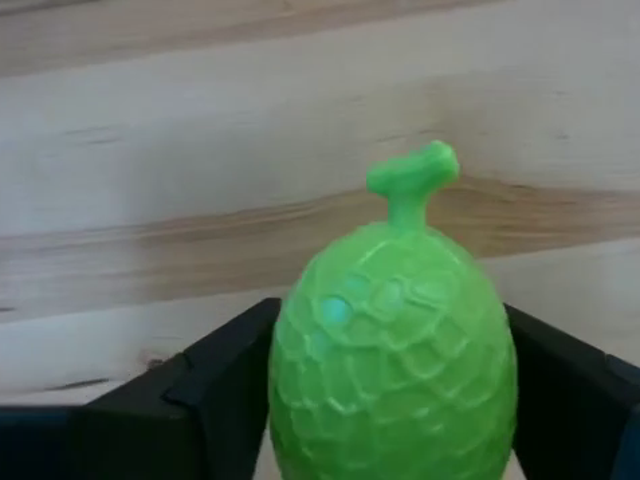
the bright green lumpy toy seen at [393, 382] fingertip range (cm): 4.2
